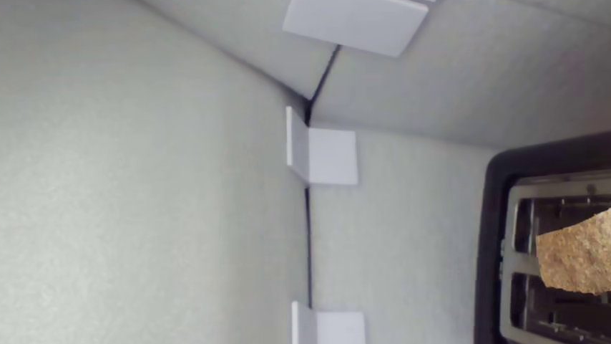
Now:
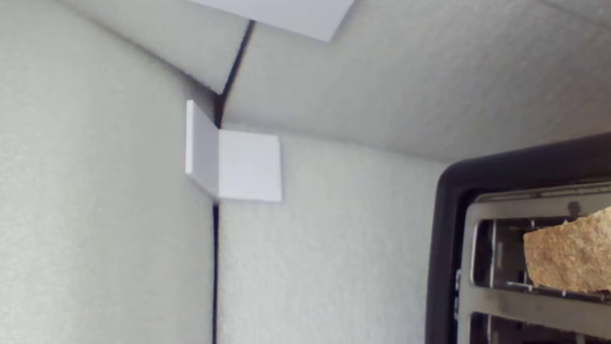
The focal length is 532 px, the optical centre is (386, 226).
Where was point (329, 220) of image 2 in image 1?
[395, 200]
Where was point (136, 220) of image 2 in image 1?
[256, 201]
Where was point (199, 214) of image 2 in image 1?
[296, 197]
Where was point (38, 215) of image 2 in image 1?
[198, 198]
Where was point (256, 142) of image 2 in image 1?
[338, 138]
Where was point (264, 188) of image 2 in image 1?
[344, 175]
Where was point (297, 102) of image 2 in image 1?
[370, 104]
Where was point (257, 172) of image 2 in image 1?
[338, 161]
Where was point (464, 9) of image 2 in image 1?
[508, 27]
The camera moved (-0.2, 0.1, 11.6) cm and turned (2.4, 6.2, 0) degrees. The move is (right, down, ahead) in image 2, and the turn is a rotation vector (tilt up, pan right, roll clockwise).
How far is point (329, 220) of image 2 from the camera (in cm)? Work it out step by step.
In image 1: (395, 200)
Lens distortion: small
With the camera's turn undone = (395, 200) rotated by (-2.4, -6.2, 0) degrees = (337, 222)
Shift in x = 337 - 329 = 8 px, too small to triangulate
Depth ~ 54.8 cm
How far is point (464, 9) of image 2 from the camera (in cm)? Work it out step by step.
In image 1: (508, 27)
Lens distortion: small
With the camera's turn undone = (508, 27) rotated by (-2.4, -6.2, 0) degrees = (447, 55)
Shift in y = 55 - 9 = 46 px
Pixels from centre = 55 - 226 = -171 px
Depth = (focal length * move down - pixels from centre * move ahead) / shift = (532 * 0.1 - (-171) * 11.6) / 46 = (53.2 - (-1983.6)) / 46 = 2036.8 / 46 = 44.3 cm
